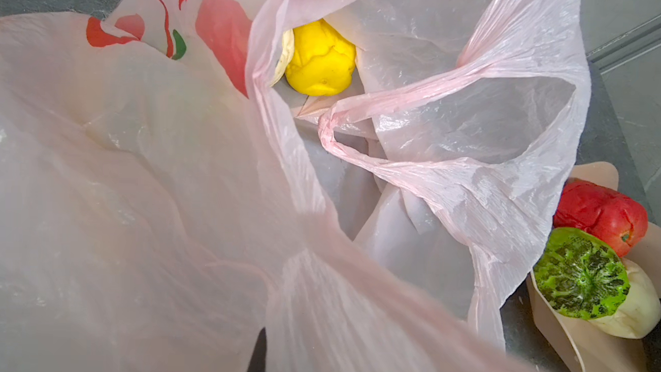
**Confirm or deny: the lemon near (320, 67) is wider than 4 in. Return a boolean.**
false

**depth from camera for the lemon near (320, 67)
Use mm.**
That's 276 mm.

